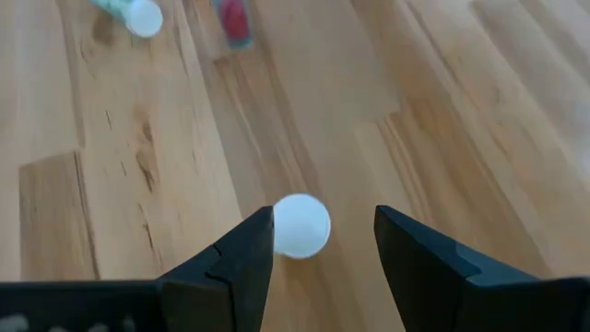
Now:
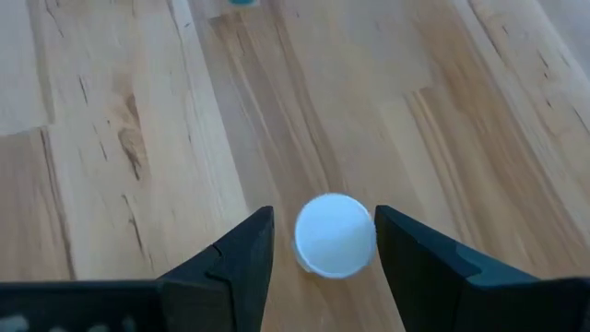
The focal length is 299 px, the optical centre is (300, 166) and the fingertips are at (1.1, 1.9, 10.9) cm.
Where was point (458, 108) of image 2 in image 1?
[422, 129]
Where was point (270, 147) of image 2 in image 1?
[261, 165]
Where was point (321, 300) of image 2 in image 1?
[302, 293]
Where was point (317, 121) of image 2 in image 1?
[301, 143]
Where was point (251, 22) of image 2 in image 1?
[245, 62]
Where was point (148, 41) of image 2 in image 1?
[162, 79]
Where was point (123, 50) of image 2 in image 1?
[142, 87]
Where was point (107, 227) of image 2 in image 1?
[125, 232]
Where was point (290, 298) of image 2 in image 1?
[276, 291]
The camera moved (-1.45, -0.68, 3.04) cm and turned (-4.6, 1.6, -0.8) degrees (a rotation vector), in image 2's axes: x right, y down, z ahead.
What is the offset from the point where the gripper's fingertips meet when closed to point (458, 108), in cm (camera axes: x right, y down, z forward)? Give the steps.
In image 1: (422, 129)
Lens distortion: small
Without the rotation = (422, 129) rotated by (4.6, -1.6, 0.8) degrees = (415, 107)
Shift in x = 415 - 458 = -43 px
Pixels from centre = 415 - 300 = 115 px
Depth = (focal length * move right - pixels from centre * move ahead) / shift = (299 * (-1.45) - 115 * 3.04) / (-43) = (-433.55 - 349.6) / (-43) = -783.15 / (-43) = 18.2 cm
Right of the camera = (x - centre x) * depth / focal length = (458 - 300) * 18.2 / 299 = 9.6 cm
Down from the camera = (y - centre y) * depth / focal length = (108 - 166) * 18.2 / 299 = -3.5 cm
From the fingertips = (right, down, depth) - fingertips = (9.6, -3.5, 18.2) - (1.1, 1.9, 10.9) = (8.5, -5.4, 7.3) cm
Between the fingers? no
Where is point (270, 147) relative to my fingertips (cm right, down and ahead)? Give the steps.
In image 1: (261, 165)
Lens distortion: small
Without the rotation = (261, 165) rotated by (4.6, -1.6, 0.8) degrees = (253, 140)
Shift in x = 253 - 270 = -17 px
Pixels from centre = 253 - 300 = -47 px
Depth = (focal length * move right - pixels from centre * move ahead) / shift = (299 * (-1.45) - (-47) * 3.04) / (-17) = (-433.55 - (-142.88)) / (-17) = -290.67 / (-17) = 17.1 cm
Right of the camera = (x - centre x) * depth / focal length = (270 - 300) * 17.1 / 299 = -1.7 cm
Down from the camera = (y - centre y) * depth / focal length = (147 - 166) * 17.1 / 299 = -1.1 cm
From the fingertips = (right, down, depth) - fingertips = (-1.7, -1.1, 17.1) - (1.1, 1.9, 10.9) = (-2.8, -3.0, 6.2) cm
Between the fingers? no
